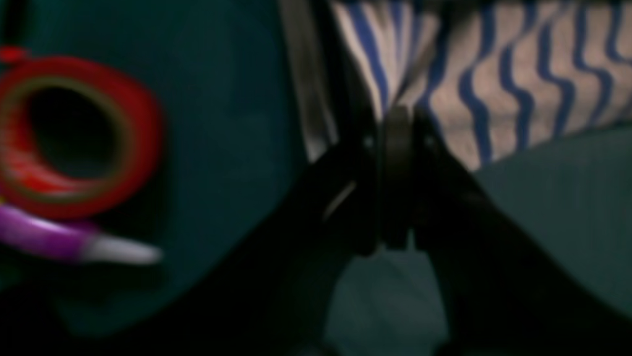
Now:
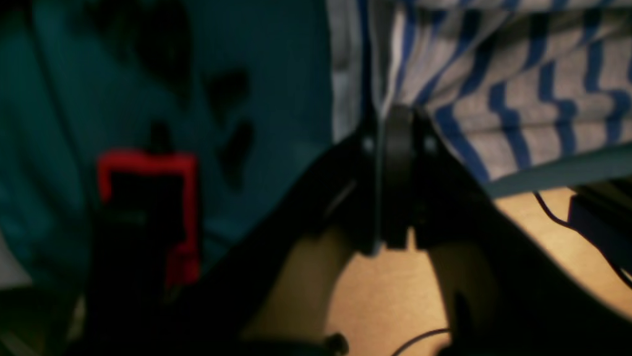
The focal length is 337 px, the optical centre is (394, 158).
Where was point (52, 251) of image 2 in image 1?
out of view
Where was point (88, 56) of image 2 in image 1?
out of view
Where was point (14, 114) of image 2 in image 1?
out of view
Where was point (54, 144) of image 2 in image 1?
out of view
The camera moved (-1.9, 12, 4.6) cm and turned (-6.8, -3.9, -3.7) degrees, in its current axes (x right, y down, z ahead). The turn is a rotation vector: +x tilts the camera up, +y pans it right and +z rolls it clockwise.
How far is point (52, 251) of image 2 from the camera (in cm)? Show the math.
Same point in image 1: out of view, so can't triangulate
Estimated depth ≈ 12.7 cm
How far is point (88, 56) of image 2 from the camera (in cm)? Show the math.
Same point in image 1: out of view, so can't triangulate
Estimated depth ≈ 10.8 cm
